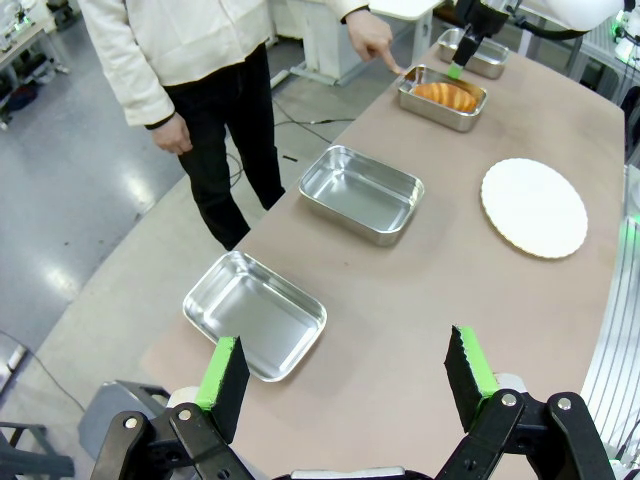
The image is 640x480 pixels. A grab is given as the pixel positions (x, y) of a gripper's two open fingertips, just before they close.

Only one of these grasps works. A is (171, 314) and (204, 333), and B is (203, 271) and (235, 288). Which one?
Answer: B

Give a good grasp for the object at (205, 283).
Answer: [[253, 291], [280, 265]]

